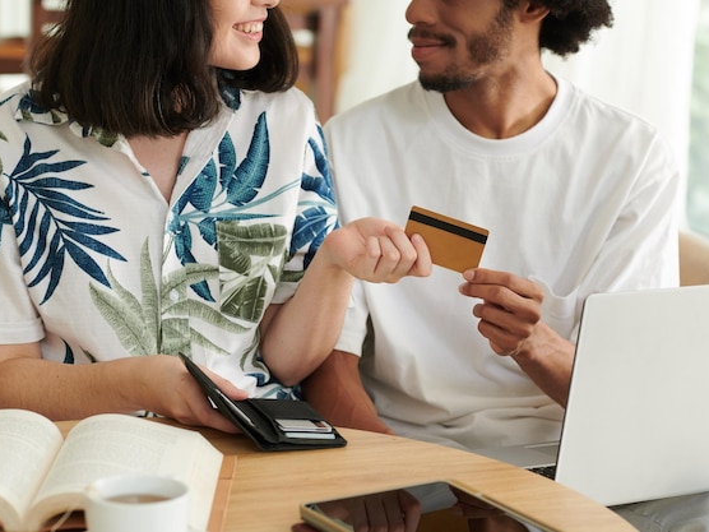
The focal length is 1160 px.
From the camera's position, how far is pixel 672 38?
10.9 feet

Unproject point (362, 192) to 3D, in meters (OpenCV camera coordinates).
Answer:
(0.01, -0.12, 1.91)

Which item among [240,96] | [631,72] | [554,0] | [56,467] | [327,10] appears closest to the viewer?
[56,467]

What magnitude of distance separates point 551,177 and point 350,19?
7.72 ft

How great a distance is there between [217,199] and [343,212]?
31 cm

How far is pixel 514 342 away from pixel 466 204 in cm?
33

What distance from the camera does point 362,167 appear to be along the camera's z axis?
1922 millimetres

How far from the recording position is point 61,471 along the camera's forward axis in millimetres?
1058

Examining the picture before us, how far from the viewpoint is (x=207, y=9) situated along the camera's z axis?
1.58m

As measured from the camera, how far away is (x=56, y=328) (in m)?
1.59

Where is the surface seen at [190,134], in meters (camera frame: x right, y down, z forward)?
(-0.23, -0.19, 1.65)

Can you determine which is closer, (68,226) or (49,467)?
(49,467)

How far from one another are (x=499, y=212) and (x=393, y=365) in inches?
11.9

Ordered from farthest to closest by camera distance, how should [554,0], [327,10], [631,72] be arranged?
1. [327,10]
2. [631,72]
3. [554,0]

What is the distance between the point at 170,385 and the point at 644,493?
583mm

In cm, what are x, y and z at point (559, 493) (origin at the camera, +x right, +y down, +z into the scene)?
(21, 23, 118)

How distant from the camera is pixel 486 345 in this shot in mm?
1864

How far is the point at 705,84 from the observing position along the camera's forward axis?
383cm

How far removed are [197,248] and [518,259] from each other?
1.81ft

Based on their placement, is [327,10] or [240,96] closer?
[240,96]

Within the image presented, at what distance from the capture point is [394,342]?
6.08ft

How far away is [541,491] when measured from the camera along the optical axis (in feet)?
3.87

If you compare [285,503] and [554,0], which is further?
[554,0]
